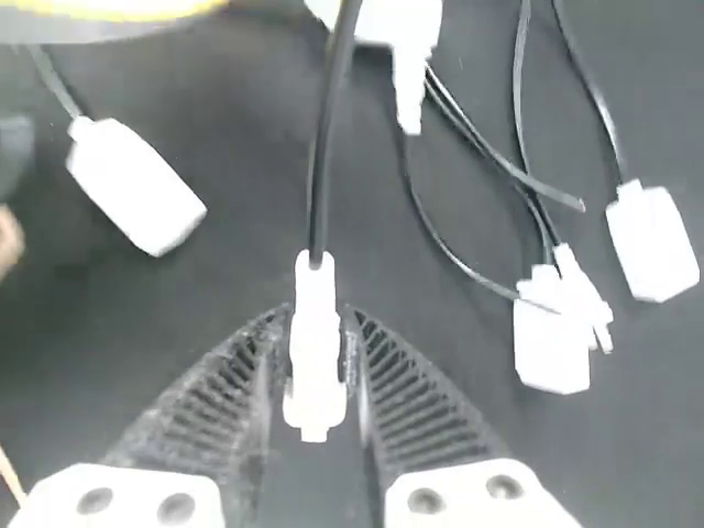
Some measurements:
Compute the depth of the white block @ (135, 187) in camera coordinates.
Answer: 0.221 metres.
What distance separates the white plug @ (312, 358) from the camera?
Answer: 0.120 metres.
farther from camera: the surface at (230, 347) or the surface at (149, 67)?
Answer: The surface at (149, 67).
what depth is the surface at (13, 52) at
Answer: 0.212 metres.
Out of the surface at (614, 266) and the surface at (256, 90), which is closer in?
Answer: The surface at (256, 90).
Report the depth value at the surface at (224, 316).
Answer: 0.236 metres.
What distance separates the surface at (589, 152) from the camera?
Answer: 0.273 metres.
